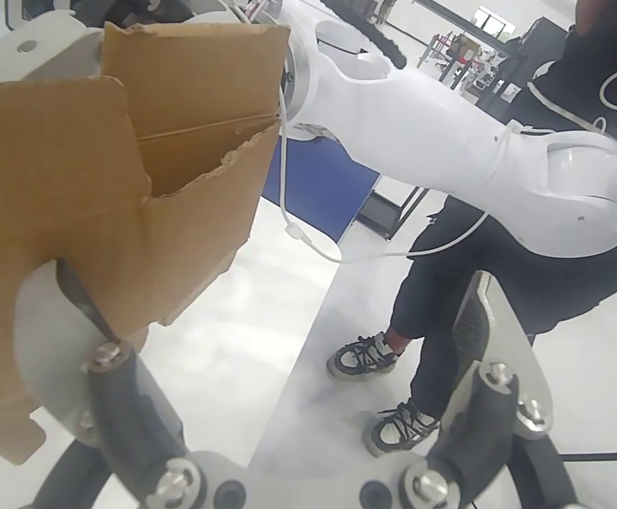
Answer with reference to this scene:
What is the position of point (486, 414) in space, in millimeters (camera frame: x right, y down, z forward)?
(38, 34, 72)

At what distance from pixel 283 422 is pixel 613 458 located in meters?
1.179

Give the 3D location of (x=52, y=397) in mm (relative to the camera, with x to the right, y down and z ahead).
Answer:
(-57, 32, 74)

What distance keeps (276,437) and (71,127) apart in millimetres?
1127

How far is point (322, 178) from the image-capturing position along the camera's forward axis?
698 mm

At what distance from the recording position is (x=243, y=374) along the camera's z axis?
0.369m

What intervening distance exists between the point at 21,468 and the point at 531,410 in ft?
1.093

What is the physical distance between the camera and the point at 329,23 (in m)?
0.232

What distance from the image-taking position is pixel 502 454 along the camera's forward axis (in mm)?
66

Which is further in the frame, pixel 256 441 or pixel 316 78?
pixel 256 441

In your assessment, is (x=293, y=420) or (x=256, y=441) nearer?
(x=256, y=441)

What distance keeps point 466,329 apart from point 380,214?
2.088m

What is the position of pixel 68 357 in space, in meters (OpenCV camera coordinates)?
(-0.054, 0.023, 0.076)

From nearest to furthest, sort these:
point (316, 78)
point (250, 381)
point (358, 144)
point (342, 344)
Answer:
1. point (316, 78)
2. point (358, 144)
3. point (250, 381)
4. point (342, 344)

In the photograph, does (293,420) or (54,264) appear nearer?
(54,264)

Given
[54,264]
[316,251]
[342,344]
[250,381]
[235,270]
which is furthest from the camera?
[342,344]

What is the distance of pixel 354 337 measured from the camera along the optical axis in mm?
1443

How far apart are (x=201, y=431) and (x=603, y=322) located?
3212 mm

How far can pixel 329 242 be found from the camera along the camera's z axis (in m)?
0.610

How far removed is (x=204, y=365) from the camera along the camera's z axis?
0.358 meters

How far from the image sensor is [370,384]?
1284 millimetres

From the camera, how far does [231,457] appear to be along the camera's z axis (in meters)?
0.306

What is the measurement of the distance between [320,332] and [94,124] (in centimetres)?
136.7
